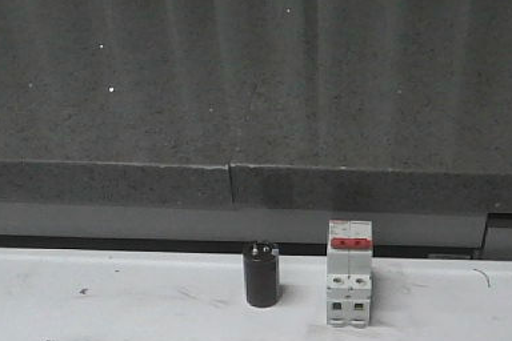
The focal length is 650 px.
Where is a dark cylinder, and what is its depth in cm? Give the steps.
Pixel: (260, 253)
Endpoints: (260, 241), (262, 306)
Size in the image = sqrt((262 - 260)^2 + (306 - 241)^2) = 65 px
True size: about 5.7 cm
Depth = focal length * true size / size in the image = 650 * 5.7 / 65 = 57.0 cm
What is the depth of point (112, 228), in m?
0.614
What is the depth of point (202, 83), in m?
0.693
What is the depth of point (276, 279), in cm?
55.0
